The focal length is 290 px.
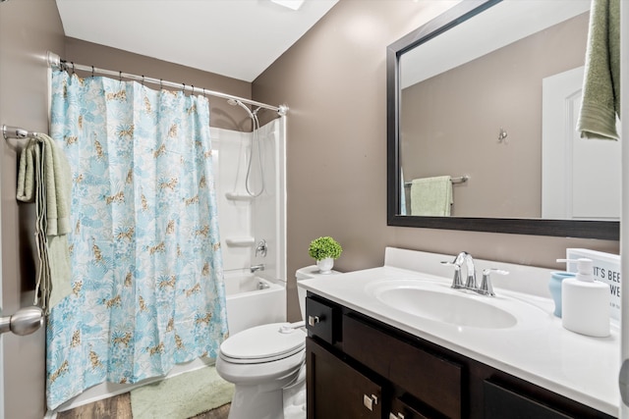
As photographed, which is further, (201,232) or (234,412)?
(201,232)

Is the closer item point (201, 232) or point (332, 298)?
point (332, 298)

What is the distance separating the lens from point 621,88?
34 centimetres

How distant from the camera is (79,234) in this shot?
181 cm

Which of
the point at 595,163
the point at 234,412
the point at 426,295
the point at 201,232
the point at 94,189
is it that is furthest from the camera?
the point at 201,232

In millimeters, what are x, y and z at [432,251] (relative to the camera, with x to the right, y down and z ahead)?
(516, 184, 1277)

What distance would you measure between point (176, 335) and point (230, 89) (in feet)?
7.25

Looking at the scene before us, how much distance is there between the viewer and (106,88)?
1.92m

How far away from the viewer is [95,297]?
1864 millimetres

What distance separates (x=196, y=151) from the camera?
7.35 ft

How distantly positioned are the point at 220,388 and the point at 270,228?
47.9 inches

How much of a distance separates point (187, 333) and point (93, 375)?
22.1 inches

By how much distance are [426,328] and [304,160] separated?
1.64 m

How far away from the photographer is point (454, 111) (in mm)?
1215

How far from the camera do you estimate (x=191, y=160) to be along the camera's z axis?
219 cm

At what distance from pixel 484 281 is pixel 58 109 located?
7.78 ft

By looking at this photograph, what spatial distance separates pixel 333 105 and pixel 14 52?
146 centimetres

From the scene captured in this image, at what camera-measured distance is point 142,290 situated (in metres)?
1.92

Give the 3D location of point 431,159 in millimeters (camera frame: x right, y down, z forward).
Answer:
(518, -221, 1293)

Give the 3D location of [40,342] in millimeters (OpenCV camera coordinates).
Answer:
(-1447, 707, 1550)

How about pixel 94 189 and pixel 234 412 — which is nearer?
pixel 234 412

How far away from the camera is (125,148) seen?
1979mm

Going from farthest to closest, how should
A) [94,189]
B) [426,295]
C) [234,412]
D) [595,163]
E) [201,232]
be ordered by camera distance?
1. [201,232]
2. [94,189]
3. [234,412]
4. [426,295]
5. [595,163]
